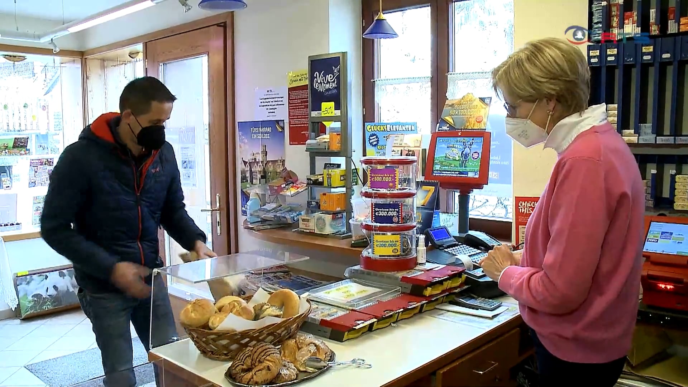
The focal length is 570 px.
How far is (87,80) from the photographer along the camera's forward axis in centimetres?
566

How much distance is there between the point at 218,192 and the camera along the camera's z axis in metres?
4.02

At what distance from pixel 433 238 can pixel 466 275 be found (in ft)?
1.07

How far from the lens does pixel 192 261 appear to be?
6.95ft

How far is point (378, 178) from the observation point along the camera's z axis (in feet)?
7.41

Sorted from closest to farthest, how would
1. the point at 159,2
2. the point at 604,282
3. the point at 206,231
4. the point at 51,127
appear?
the point at 604,282, the point at 159,2, the point at 206,231, the point at 51,127

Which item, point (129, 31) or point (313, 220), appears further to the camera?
point (129, 31)

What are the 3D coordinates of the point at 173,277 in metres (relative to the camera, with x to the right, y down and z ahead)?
(-0.53, 0.26, 1.78)

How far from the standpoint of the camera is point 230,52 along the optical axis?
12.5 feet

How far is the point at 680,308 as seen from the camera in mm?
1719

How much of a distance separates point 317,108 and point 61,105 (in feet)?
12.2

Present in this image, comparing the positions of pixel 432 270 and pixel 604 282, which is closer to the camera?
pixel 604 282

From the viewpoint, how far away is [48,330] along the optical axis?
4781mm

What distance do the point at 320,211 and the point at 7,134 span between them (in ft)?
12.6

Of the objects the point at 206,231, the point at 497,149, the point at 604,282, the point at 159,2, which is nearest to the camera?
the point at 604,282

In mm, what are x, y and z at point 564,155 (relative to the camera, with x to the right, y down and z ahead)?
(522, -90, 1351)

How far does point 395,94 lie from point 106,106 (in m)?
3.56

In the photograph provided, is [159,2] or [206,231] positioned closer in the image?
[159,2]

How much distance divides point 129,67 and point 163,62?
3.97ft

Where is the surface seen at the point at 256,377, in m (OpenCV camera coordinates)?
(-0.22, 0.45, 1.41)

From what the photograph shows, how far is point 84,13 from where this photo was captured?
523cm

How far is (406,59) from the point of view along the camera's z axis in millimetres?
3211

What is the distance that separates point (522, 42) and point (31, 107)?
483 centimetres
